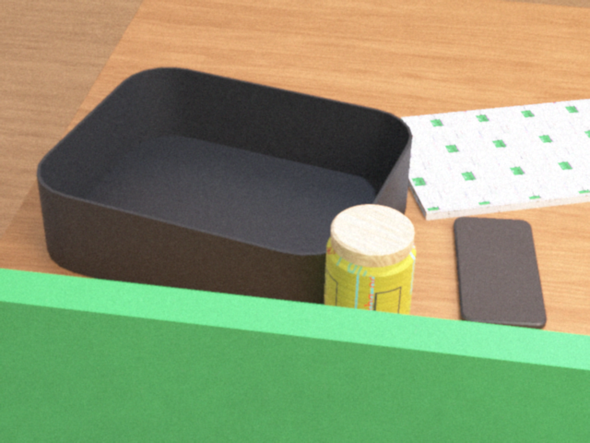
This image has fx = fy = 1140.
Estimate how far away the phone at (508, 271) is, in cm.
105.5
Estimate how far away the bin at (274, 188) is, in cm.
104.7
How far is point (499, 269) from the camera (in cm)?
101.9
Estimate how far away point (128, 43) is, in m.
1.368
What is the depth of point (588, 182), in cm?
113.0
